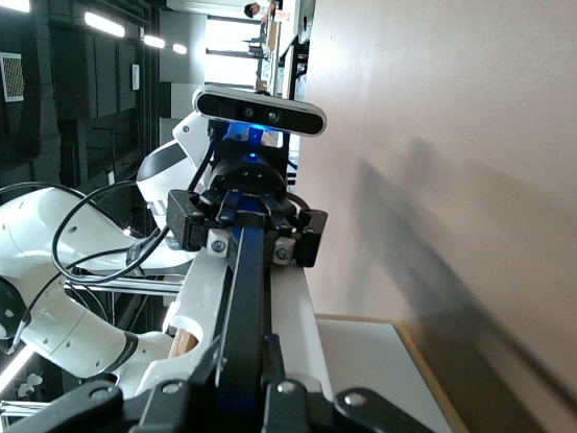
What depth does the camera see the spot at pixel (356, 289) at, in millimeters? A rough figure will do. Don't use digits.
five hundred sixty-six millimetres
the depth at the spot at pixel (510, 79), in millimeters? A rough figure will do. Don't use digits.
two hundred fifty-three millimetres
Find the distance between the spot at pixel (284, 431) and the camera. (in millimeters) A rough figure will do. Don't use digits.
ninety-three millimetres
Estimate how far from the lens the spot at pixel (441, 404) is. (in millimeters) A rough figure will do. Don't use digits.
two hundred ninety millimetres
For this image, determine the depth of the spot at pixel (405, 248). (in millimeters) A rough figure will do. Don't use digits.
four hundred three millimetres
Given 1300 millimetres, is the spot at pixel (114, 367) nearer the camera than that?
yes
